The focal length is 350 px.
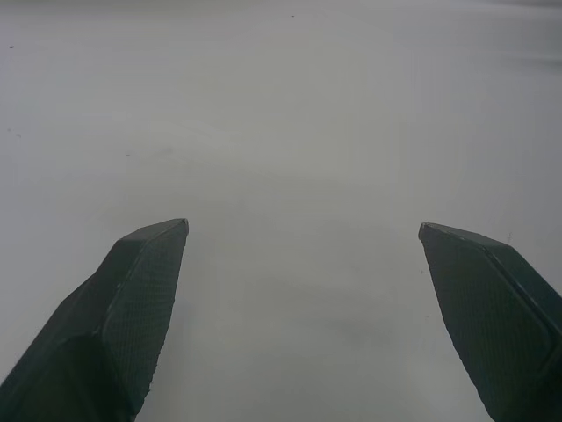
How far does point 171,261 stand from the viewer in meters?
0.086

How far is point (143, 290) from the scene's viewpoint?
0.070 metres

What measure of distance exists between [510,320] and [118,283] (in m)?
0.073

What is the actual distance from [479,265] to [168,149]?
0.128 m

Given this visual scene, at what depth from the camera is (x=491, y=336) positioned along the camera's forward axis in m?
0.069

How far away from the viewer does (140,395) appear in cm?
6.5

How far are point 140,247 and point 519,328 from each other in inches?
2.90

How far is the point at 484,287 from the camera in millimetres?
72

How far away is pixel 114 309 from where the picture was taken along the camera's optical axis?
61 millimetres

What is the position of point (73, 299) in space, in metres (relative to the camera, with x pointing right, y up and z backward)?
(-0.037, -0.016, -0.061)

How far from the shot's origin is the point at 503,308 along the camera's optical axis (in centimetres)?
6.6

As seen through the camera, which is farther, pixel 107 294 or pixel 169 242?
pixel 169 242

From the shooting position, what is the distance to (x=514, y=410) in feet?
0.205

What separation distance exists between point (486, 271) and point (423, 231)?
0.092ft

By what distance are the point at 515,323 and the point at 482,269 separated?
1.3cm

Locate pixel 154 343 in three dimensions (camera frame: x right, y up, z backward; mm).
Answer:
(-26, -27, -72)

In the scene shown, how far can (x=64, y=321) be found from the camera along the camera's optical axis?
58 mm

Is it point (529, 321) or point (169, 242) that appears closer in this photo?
point (529, 321)

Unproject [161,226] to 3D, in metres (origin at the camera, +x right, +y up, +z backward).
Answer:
(-0.031, -0.004, -0.090)
